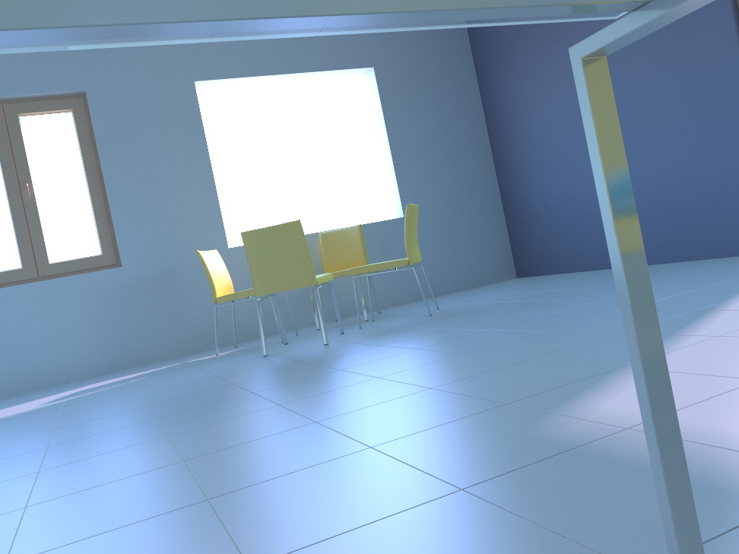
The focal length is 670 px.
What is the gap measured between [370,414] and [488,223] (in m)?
4.35

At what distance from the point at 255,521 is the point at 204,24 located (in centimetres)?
92

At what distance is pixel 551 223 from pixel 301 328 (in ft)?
7.10

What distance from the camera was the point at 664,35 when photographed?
161 inches

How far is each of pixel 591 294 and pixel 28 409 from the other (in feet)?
9.73

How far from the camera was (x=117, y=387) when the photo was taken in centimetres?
370

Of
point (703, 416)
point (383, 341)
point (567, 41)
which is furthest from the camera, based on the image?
point (567, 41)

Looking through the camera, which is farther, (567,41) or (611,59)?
(567,41)

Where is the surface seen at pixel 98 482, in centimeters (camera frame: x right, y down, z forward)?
(-65, 50, 163)

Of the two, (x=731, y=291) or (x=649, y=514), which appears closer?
(x=649, y=514)

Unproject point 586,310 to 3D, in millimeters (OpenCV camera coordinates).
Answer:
(944, 145, 2928)

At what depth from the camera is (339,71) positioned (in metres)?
5.49

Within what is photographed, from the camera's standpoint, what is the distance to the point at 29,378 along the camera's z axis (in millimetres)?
4490

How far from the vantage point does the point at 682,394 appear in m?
1.36

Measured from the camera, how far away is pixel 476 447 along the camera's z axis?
4.24 feet

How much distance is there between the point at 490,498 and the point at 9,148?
4.57 meters

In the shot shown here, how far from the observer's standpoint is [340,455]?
1.43 m

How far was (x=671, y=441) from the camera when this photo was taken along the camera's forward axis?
65cm

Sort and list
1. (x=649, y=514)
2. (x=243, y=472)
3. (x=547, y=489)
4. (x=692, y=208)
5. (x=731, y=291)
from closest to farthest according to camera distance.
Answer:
(x=649, y=514) < (x=547, y=489) < (x=243, y=472) < (x=731, y=291) < (x=692, y=208)

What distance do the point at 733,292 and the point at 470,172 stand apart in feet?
11.3

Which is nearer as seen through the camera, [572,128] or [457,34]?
[572,128]

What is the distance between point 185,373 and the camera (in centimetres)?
369

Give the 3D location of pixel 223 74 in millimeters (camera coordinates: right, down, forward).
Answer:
(-1102, -1531, 5100)
